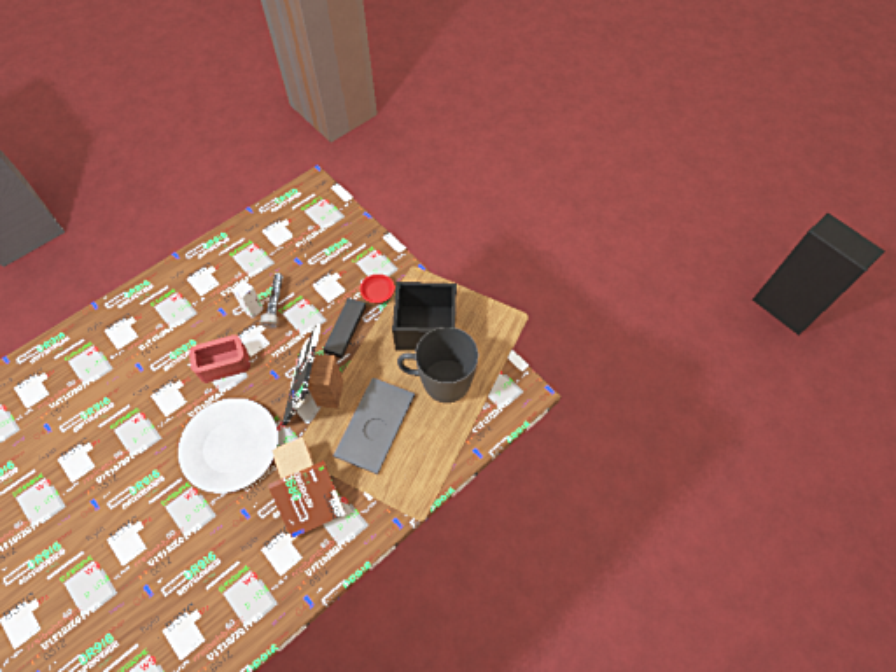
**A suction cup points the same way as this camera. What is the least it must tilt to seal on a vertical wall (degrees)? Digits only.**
62

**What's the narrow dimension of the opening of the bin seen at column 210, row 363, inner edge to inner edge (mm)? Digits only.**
32

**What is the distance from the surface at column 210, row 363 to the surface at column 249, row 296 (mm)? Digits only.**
125

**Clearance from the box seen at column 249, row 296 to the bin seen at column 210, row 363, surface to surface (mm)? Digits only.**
55

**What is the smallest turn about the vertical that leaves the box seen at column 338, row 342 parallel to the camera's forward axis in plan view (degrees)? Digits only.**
18

